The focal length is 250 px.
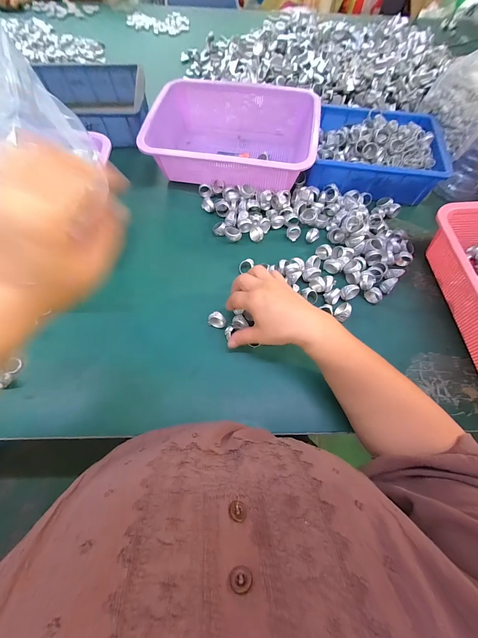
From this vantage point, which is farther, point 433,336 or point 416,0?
point 416,0

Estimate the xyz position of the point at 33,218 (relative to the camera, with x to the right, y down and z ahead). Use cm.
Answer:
(-11.7, -5.7, 14.4)

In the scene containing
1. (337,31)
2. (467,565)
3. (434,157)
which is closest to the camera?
(467,565)

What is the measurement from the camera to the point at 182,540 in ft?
0.521

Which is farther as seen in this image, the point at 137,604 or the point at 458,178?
the point at 458,178

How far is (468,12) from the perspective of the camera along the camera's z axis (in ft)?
4.315

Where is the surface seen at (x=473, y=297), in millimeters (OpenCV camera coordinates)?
(300, -27, 324)

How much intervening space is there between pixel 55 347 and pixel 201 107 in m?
0.558

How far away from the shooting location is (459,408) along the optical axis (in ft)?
1.122

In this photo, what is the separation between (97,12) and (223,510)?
1237mm

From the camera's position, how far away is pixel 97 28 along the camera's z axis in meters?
0.711

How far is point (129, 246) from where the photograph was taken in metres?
0.407

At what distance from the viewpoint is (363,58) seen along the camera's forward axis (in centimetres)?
57.0

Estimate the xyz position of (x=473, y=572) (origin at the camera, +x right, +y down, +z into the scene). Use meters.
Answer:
(0.149, 0.161, 0.161)

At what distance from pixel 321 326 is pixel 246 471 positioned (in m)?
0.168

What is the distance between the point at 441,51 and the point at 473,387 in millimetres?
726

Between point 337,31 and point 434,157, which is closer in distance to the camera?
point 434,157

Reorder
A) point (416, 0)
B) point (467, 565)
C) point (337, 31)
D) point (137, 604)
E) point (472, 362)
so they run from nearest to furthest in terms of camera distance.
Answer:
point (137, 604), point (467, 565), point (472, 362), point (337, 31), point (416, 0)

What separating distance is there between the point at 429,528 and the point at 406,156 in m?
0.551

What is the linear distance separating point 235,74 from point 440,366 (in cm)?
72.7

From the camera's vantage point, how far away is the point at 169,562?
14.9cm

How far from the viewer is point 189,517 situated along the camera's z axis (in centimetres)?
17.0

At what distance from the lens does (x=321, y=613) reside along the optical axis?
0.137 m
